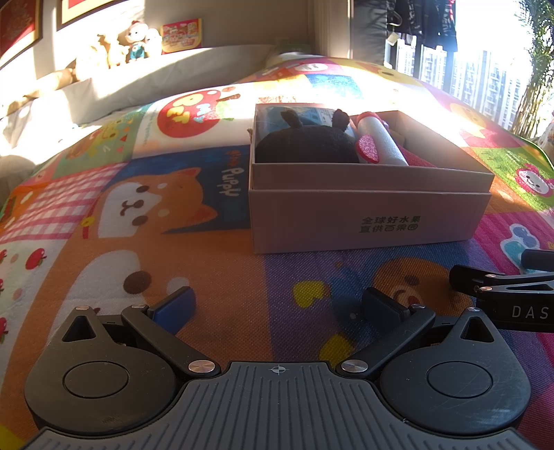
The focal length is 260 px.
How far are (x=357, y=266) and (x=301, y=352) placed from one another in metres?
0.077

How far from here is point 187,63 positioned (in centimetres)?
113.5

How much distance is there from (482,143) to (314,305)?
51.1 centimetres

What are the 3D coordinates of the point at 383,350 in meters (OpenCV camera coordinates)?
(0.030, 0.035, 0.064)

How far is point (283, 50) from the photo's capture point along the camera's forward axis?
115.3 cm

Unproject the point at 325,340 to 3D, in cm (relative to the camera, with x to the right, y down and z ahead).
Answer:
(2.7, 6.2, 13.3)

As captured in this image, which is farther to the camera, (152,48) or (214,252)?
(152,48)

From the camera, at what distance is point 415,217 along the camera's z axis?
0.172 meters

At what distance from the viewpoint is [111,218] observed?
0.744 ft

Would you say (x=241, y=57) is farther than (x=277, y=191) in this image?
Yes

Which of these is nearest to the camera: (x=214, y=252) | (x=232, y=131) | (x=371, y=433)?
(x=371, y=433)

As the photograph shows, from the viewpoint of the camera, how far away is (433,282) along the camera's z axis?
162 millimetres

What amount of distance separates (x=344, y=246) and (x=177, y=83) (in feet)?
4.566

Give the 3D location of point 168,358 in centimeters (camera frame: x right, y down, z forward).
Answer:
(-3.1, 3.6, 6.2)

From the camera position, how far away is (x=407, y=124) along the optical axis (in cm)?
28.2

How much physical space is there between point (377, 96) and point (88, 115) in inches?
62.69

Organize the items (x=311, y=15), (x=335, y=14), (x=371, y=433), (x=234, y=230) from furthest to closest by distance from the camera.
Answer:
(x=311, y=15) → (x=335, y=14) → (x=234, y=230) → (x=371, y=433)

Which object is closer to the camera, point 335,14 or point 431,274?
point 431,274

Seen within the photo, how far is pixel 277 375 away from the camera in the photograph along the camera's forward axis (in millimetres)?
56

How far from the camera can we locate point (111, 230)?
211 mm

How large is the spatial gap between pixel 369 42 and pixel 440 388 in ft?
5.050

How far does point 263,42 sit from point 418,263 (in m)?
1.565

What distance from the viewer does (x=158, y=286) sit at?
16.3 cm
